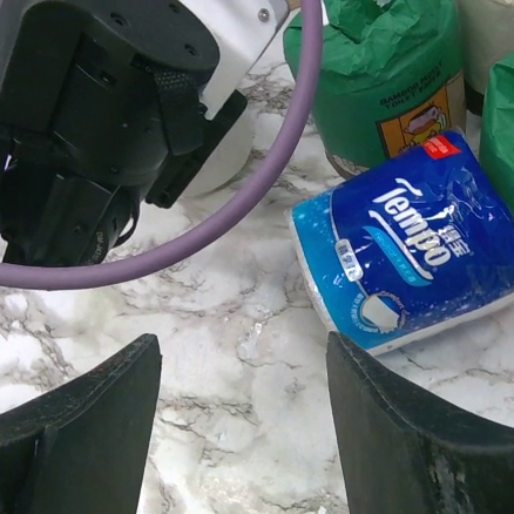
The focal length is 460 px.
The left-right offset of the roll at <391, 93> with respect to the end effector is 3.4 in to the right.
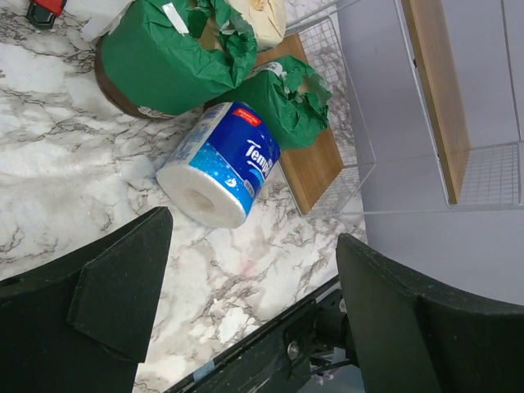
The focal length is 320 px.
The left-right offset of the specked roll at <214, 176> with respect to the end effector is 1.7 in to the left.
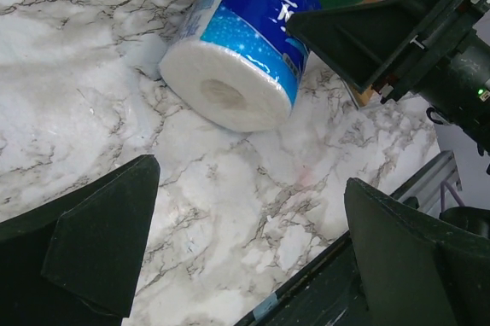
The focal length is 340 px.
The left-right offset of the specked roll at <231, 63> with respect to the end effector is 0.6 in to the left.
